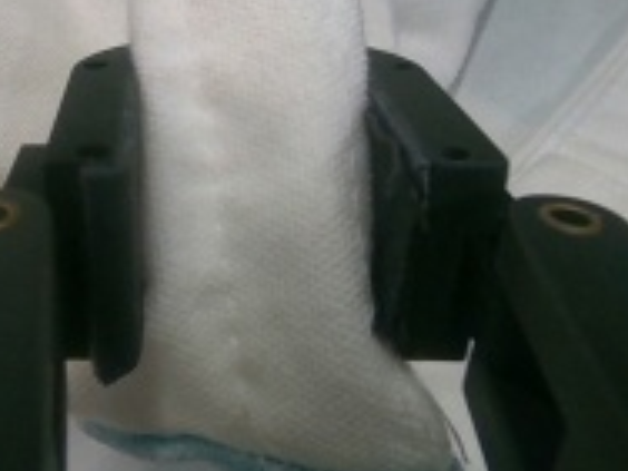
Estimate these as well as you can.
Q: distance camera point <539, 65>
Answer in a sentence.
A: Looking through the camera, point <539, 65> is about 0.198 meters away.
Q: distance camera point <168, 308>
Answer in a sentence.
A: Looking through the camera, point <168, 308> is about 0.094 meters away.
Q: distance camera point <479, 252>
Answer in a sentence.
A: Looking through the camera, point <479, 252> is about 0.085 meters away.
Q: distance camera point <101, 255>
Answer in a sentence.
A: Looking through the camera, point <101, 255> is about 0.080 meters away.
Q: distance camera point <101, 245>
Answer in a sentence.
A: Looking through the camera, point <101, 245> is about 0.079 meters away.
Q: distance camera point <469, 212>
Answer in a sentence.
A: Looking through the camera, point <469, 212> is about 0.083 meters away.
